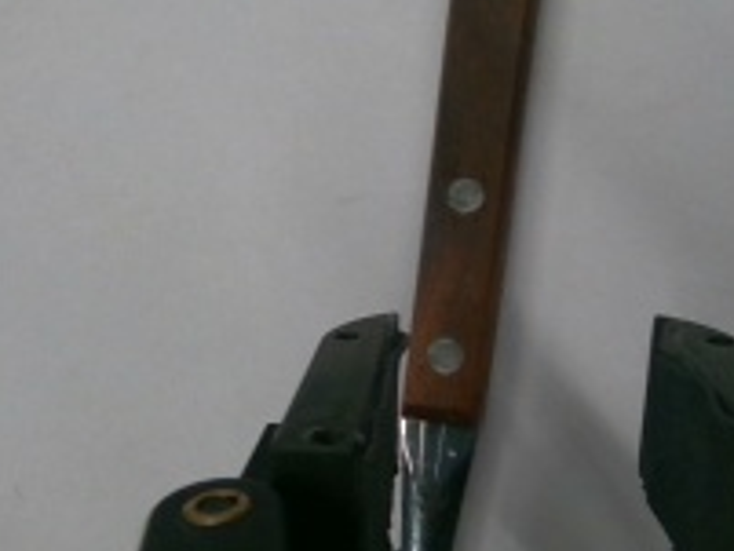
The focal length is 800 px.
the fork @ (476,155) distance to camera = 0.132 meters
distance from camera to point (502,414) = 0.131 meters
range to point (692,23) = 0.137 meters
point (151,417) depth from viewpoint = 0.144 meters
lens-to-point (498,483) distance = 0.128 meters
